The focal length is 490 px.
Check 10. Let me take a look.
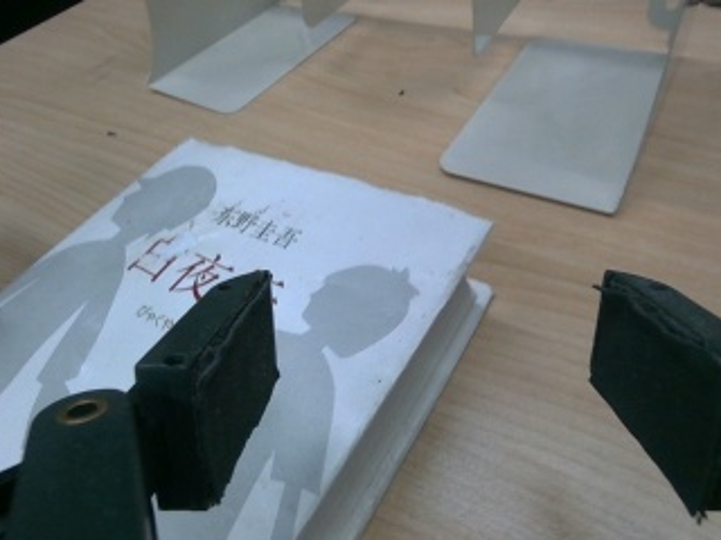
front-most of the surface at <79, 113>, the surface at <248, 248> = the surface at <248, 248>
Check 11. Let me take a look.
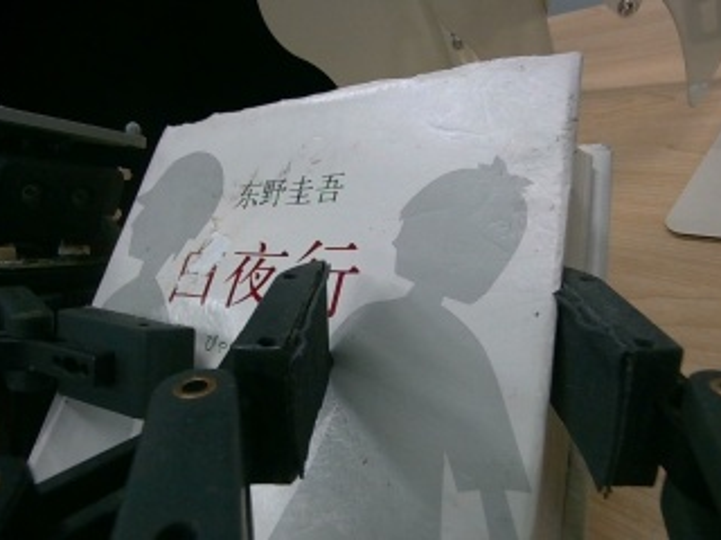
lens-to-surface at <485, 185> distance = 10.0 centimeters
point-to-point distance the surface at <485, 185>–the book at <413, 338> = 3.5 centimeters
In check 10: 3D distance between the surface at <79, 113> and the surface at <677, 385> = 38.7 centimeters
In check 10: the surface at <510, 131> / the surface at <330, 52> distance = 15.5 centimeters
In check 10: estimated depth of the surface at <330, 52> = 33.3 centimeters
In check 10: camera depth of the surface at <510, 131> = 23.8 centimeters
